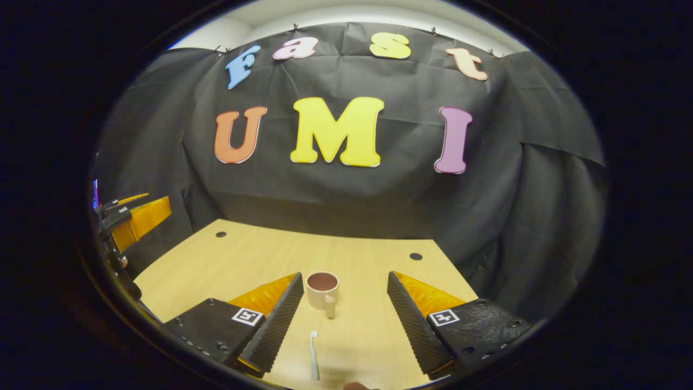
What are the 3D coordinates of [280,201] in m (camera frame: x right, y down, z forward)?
(-0.292, 0.011, 0.720)

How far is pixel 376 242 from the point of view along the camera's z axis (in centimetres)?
73.8

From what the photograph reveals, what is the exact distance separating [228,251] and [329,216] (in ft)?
1.511

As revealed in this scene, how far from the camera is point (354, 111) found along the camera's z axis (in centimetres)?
59.3

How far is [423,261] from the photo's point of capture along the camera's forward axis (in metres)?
0.593

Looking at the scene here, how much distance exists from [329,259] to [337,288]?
255 millimetres

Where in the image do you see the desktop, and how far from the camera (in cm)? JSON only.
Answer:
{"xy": [243, 260], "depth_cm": 50.1}

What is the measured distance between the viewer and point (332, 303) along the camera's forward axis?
0.971ft

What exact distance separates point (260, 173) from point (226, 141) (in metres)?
0.283

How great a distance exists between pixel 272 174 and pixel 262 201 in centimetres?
15.2

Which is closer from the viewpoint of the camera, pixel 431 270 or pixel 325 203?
pixel 431 270

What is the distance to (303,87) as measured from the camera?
57.1 cm

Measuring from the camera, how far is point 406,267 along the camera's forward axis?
559 mm

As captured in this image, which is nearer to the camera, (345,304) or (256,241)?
(345,304)

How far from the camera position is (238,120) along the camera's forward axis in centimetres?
61.6

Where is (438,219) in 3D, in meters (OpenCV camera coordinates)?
(0.410, 0.100, 0.708)

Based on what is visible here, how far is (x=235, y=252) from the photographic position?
0.541 m

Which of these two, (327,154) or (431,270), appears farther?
(327,154)
